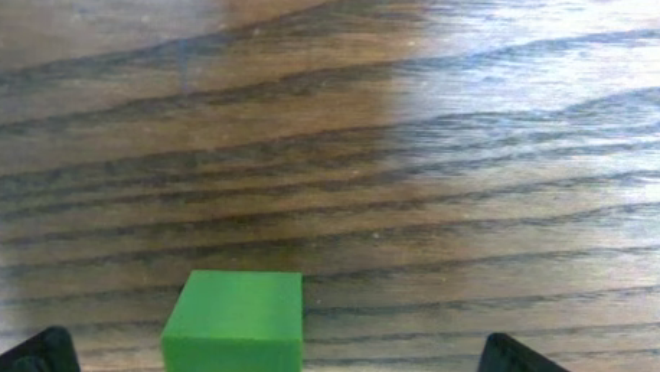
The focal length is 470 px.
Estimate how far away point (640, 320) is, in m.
0.109
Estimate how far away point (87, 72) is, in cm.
9.6
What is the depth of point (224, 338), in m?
0.085
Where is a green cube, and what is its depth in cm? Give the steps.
Location: (235, 356)
Edge pixels: (163, 357), (301, 360)
Span in pixels = √((301 - 163)² + (360 - 357)²) = 138 px
Actual span ≈ 2.5 cm
Distance from the camera = focal length · actual span / span in pixels = 470 · 2.5 / 138 = 8.5 cm
